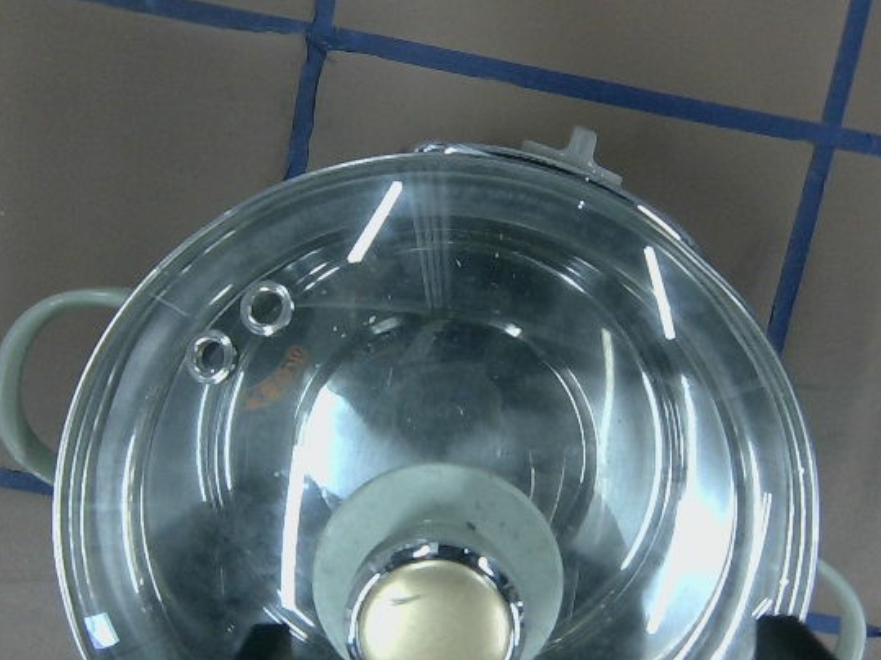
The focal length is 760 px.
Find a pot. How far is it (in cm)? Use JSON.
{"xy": [435, 517], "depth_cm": 19.9}
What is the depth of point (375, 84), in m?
0.348
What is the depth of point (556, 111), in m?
0.350
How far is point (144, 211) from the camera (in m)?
0.357
